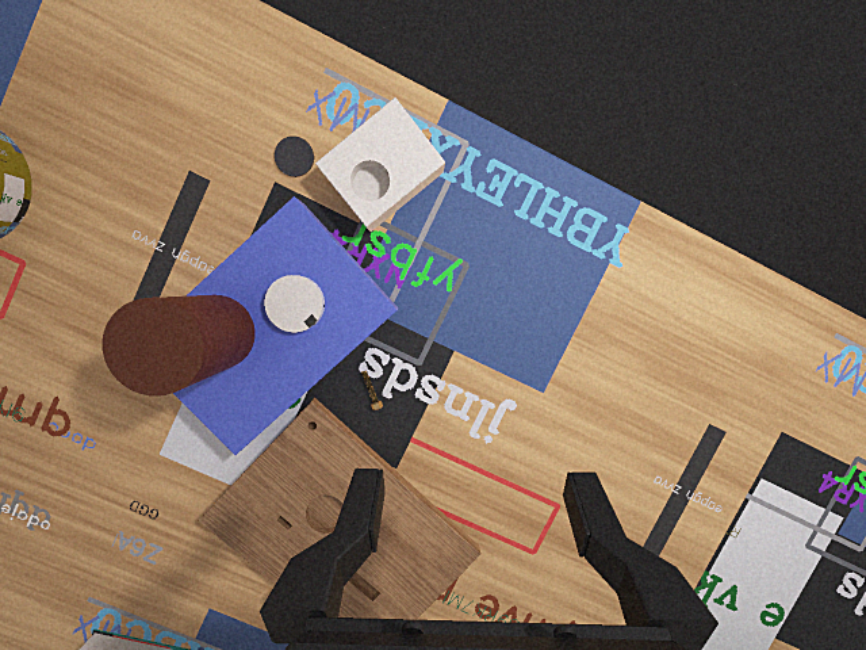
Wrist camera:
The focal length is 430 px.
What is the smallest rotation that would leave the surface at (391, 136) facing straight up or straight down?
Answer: Approximately 0°.
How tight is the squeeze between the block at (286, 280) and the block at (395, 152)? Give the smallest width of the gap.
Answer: Approximately 20 mm.
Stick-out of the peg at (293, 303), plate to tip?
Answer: Approximately 7 mm.
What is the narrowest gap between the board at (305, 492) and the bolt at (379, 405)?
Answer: Approximately 21 mm.
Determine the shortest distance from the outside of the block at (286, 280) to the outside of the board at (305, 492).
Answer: Approximately 7 mm.
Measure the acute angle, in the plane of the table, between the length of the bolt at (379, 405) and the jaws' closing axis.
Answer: Approximately 70°.
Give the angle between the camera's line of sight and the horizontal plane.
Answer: Approximately 84°.
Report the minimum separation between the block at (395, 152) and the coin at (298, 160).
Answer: Approximately 8 mm.
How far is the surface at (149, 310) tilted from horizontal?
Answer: Approximately 0°.
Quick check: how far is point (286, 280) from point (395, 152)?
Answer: Approximately 98 mm.
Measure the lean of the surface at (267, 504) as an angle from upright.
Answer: Approximately 90°.
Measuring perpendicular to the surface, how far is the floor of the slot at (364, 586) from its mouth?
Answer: Approximately 5 mm.
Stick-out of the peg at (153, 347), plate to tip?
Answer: Approximately 62 mm.
